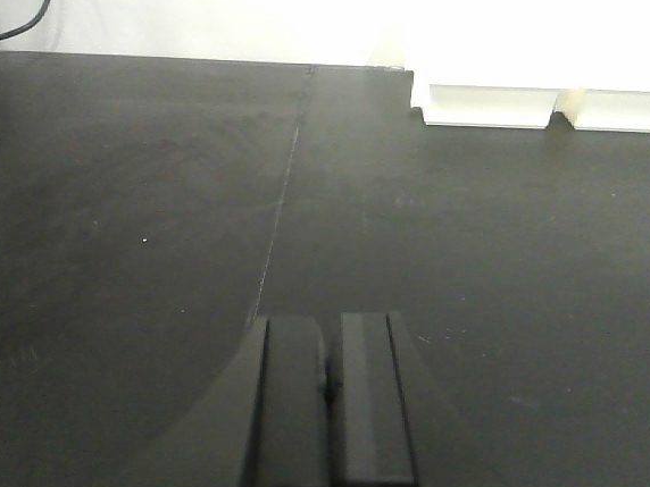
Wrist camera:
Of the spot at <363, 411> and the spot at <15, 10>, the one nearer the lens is the spot at <363, 411>.
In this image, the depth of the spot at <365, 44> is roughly 759 mm.
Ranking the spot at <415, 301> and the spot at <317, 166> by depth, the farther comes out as the spot at <317, 166>.
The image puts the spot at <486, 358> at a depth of 326 mm.
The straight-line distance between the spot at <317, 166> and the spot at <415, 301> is 200 mm.
